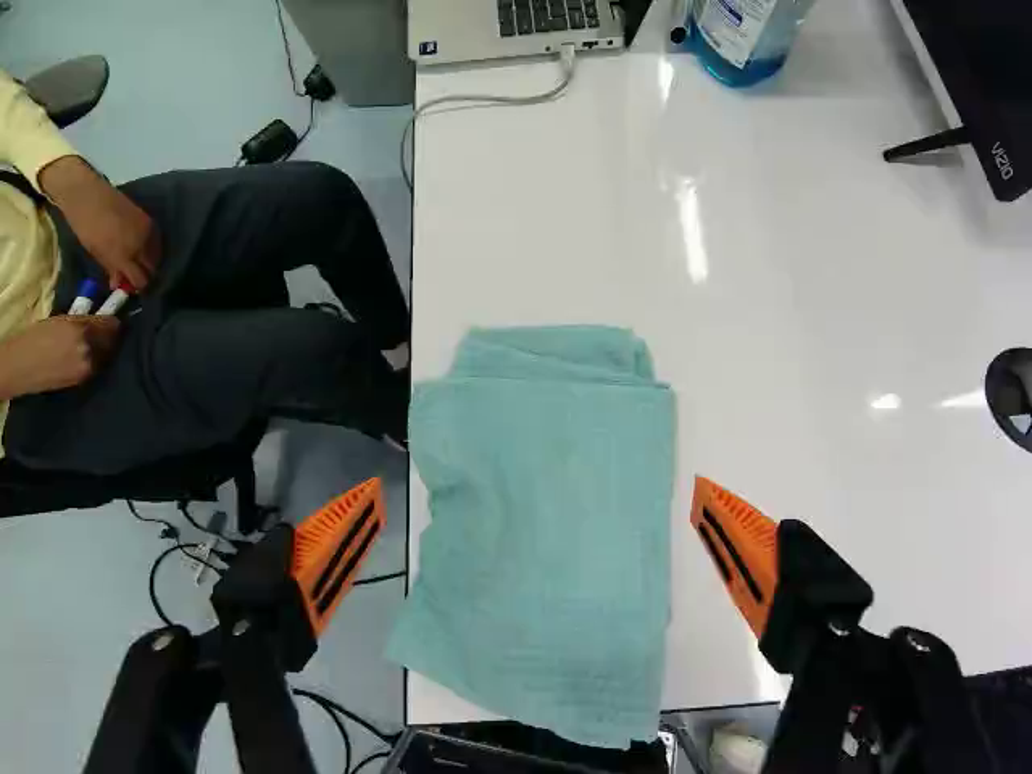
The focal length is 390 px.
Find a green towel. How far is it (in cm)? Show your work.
Pixel: (547, 523)
Opposite edges: (520, 721), (559, 326)
Size in pixels = sqrt((559 - 520)^2 + (721 - 326)^2) = 397 px
True size ≈ 27.4 cm
Distance from the camera = focal length * true size / size in pixels = 390 * 27.4 / 397 = 26.9 cm
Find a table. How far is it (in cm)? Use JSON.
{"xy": [823, 341], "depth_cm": 31.2}
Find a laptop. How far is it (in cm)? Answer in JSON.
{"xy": [508, 21], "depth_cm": 39.4}
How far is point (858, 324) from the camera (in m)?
0.315
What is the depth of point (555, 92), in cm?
38.0
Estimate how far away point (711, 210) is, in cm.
34.6
